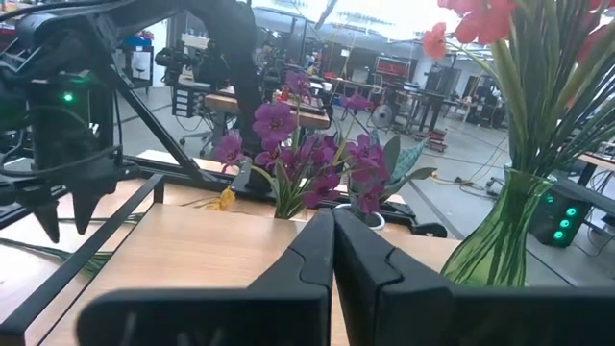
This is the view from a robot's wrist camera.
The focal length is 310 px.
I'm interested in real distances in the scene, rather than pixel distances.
Can you measure the spot at pixel (393, 210) to the spot at pixel (560, 248)? No need to be exact. Write numbers in words.
Answer:
one hundred seven inches
Determine the distance from the spot at pixel (490, 34) to the spot at pixel (384, 24). No need to be exact. Write numbers in words.
Answer:
one hundred seventy inches
What's the camera depth reading for the spot at pixel (490, 34)? No need to be exact. Write numbers in words.
Answer:
seven inches
Check the photo: how much farther is the spot at pixel (522, 161) than the spot at pixel (43, 292)? No need to be exact. Write numbers in words.
Answer:
three inches
